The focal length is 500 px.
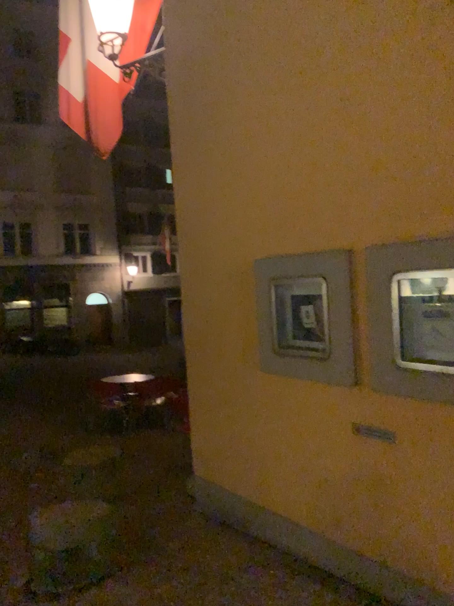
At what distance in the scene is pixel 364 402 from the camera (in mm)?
2562

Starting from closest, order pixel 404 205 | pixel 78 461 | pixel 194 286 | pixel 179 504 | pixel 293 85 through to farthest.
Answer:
pixel 404 205 < pixel 293 85 < pixel 194 286 < pixel 179 504 < pixel 78 461

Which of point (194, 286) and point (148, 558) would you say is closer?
point (148, 558)

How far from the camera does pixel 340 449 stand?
2717 mm

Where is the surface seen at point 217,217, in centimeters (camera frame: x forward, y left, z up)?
(346, 6, 54)

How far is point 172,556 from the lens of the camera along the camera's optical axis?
3.15 meters

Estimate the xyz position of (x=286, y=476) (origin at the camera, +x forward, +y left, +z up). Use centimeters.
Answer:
(308, -37, -109)

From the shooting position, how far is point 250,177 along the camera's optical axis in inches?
125

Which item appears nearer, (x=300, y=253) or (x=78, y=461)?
(x=300, y=253)

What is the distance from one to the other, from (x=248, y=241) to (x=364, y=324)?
40.7 inches

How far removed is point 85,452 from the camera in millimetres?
4520

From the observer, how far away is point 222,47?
3297mm

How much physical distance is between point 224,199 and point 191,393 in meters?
1.49

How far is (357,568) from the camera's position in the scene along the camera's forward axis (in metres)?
2.67

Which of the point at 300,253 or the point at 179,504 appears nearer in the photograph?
the point at 300,253

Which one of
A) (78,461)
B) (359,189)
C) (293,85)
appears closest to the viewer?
(359,189)

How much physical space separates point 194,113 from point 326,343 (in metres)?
1.95

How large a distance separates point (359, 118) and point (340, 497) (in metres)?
1.98

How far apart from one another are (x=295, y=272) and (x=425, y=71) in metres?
1.17

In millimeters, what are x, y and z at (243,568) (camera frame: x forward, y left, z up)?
(2932, -102, -1579)

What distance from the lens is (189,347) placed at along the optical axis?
383 cm

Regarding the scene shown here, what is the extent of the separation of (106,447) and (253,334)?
2.20m

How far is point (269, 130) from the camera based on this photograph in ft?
9.86
